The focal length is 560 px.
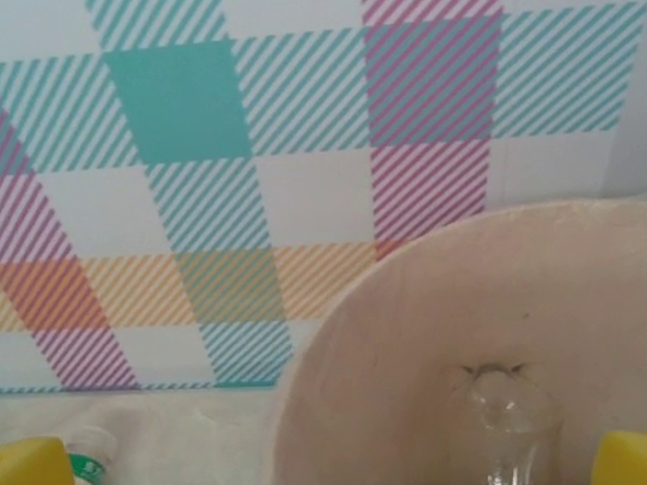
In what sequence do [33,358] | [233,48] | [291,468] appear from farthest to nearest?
[33,358] > [233,48] > [291,468]

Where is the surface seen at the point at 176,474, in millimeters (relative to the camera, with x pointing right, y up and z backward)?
(-133, -210, -495)

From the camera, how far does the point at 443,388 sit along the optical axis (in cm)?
29.0

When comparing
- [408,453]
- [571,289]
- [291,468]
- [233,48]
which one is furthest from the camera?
[233,48]

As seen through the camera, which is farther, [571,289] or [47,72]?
[47,72]

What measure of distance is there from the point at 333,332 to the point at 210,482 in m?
0.34

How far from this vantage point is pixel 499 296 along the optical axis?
0.28 metres

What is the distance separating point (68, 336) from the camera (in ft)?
1.80

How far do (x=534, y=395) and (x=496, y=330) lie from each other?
0.06 metres

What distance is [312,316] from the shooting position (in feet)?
1.71

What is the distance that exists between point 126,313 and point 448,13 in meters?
0.39

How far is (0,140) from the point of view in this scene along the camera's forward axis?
0.42m

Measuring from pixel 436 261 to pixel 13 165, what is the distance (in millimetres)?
349

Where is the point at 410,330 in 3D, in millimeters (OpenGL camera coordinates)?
(41, -41, -259)

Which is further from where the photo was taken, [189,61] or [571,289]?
[189,61]

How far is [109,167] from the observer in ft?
1.41

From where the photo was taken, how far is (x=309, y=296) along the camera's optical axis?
505mm

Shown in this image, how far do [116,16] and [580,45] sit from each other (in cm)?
30.0

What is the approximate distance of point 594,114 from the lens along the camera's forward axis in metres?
0.39

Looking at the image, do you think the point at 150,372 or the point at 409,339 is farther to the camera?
the point at 150,372

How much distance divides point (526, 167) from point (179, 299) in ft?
1.05

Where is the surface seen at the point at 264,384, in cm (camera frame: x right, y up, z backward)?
(-6.2, -15.0, -58.1)

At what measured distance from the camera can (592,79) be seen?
37.4 centimetres
